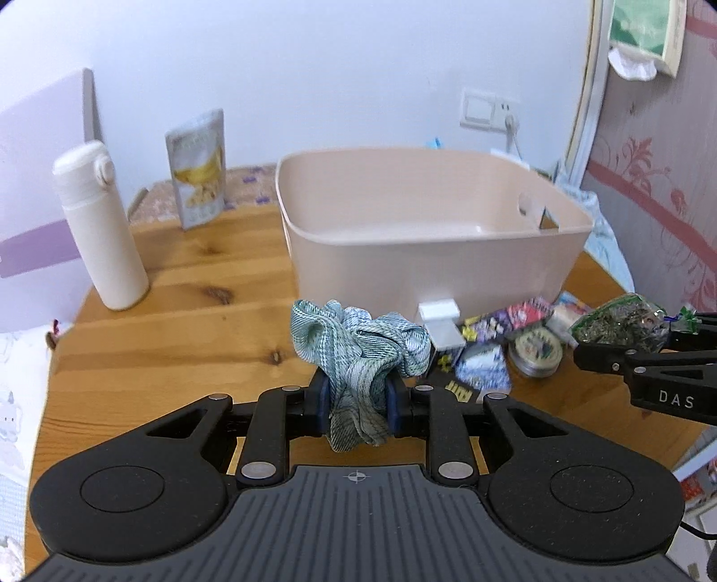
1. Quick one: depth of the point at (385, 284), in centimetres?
Roughly 23.9 centimetres
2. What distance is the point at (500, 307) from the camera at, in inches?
Roughly 11.4 inches
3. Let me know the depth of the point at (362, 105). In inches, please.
Roughly 24.2 inches
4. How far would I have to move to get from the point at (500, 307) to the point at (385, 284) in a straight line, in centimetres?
Roughly 12.4 centimetres
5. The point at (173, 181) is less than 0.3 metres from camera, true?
No
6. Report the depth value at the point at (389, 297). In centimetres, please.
Roughly 24.8 centimetres
